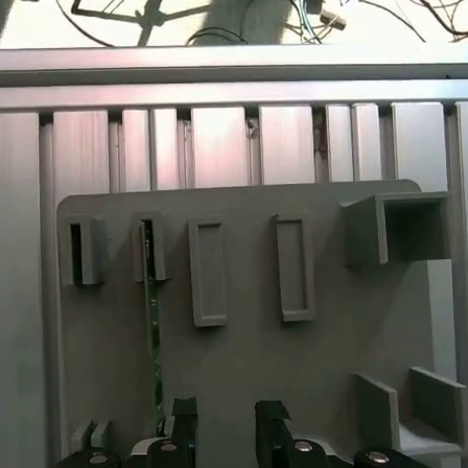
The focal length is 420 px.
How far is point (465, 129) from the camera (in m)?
0.245
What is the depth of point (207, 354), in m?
0.228
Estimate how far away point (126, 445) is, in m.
0.225
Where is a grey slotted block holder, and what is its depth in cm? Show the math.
Position in the image: (267, 316)
Edge pixels: (65, 352), (430, 335)
Apparent size = sqrt((430 - 65)^2 + (352 - 335)^2) = 365 px
Real size ≈ 20.5 cm
Depth = focal length * real size / apparent size = 420 * 20.5 / 365 = 23.6 cm
